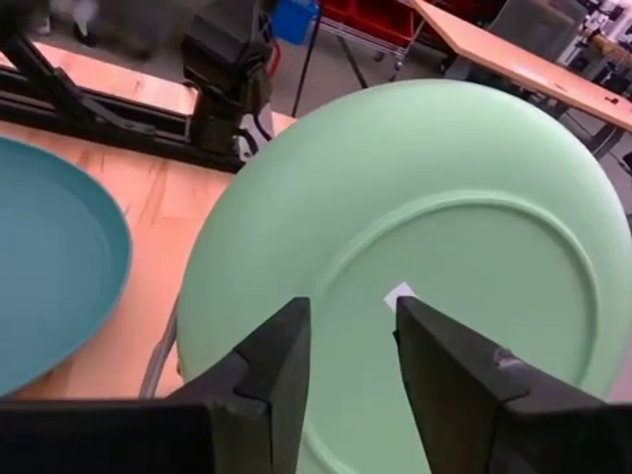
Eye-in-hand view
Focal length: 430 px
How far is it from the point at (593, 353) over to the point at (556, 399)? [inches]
Approx. 5.8 in.
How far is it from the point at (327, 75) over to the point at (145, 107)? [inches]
Approx. 104.8 in.
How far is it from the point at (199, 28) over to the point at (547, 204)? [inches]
Approx. 14.6 in.
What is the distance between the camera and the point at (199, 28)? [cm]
Approx. 40.7 cm.
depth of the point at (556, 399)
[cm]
Approx. 5.8 cm.
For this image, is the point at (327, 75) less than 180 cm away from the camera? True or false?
False.
